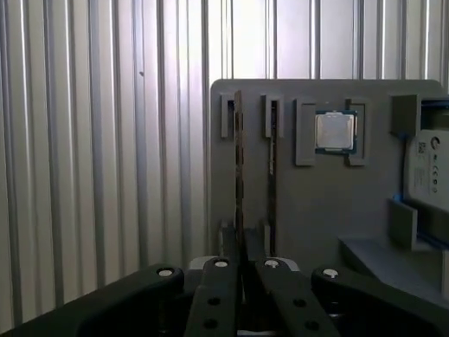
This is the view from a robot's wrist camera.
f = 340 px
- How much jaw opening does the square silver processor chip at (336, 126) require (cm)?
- ~3.2 cm
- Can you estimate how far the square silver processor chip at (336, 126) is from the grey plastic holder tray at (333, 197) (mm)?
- ~65 mm
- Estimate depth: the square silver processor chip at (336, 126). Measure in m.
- ~0.293 m
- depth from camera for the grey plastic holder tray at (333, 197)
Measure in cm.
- ~30.6 cm
